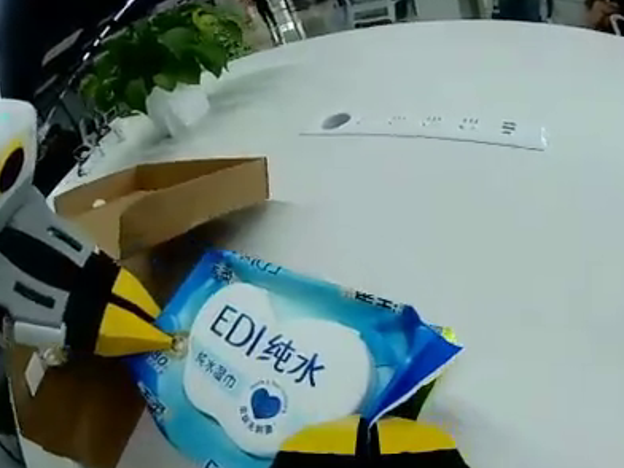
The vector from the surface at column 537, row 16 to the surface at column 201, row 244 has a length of 2.732 meters.
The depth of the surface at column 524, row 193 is 0.220 meters.
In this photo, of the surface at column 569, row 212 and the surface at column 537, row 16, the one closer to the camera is the surface at column 569, row 212.
